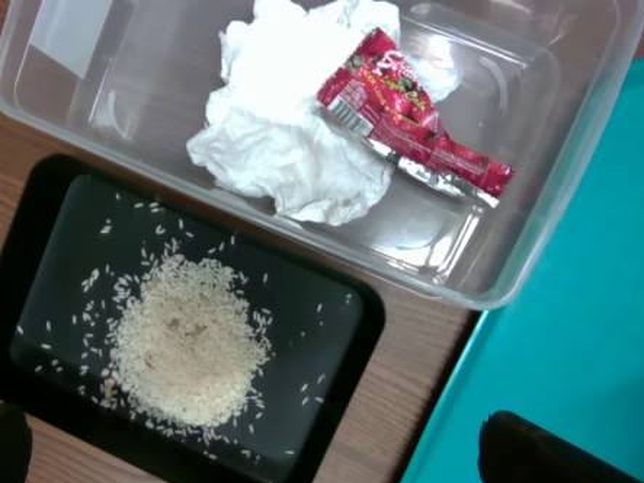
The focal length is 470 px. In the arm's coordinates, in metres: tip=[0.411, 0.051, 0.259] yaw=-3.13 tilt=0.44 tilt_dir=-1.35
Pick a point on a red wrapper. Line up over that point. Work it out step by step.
Red wrapper: at (374, 95)
Where the gripper would land: (290, 300)
Gap right in the image ≈ 0.055 m
Gap up in the image ≈ 0.140 m
Image right, in the arm's axes = (cos(yaw), sin(yaw)) = (cos(-3.13), sin(-3.13)) = (-1.000, -0.012)
Image up, in the arm's axes = (-sin(yaw), cos(yaw)) = (0.012, -1.000)
Move = gap right · image right + gap up · image up = 0.055 · (-1.000, -0.012) + 0.140 · (0.012, -1.000) = (-0.053, -0.141) m
Goal = tip + move = (0.411, 0.051) + (-0.053, -0.141) = (0.358, -0.090) m
Length of the move = √((-0.053)² + (-0.141)²) = 0.151 m
Lined up to begin with (within 0.02 m)? 0.151 ≥ 0.02, so no
